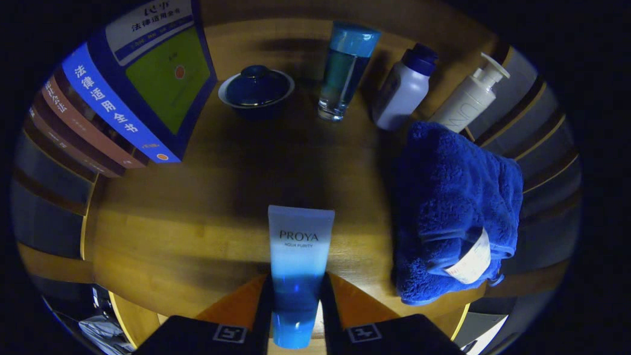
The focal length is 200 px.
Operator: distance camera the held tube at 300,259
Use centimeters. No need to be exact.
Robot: Its depth is about 11 cm.
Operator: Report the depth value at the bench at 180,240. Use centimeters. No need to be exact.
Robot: Somewhere near 14 cm.
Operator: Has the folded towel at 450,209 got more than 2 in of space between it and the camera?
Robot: Yep
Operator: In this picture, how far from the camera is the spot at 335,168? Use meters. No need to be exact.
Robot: Its depth is about 0.19 m.
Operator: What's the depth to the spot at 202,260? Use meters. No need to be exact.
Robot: That's 0.14 m.
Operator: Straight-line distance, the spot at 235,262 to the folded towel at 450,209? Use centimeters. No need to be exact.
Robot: My estimate is 17 cm.
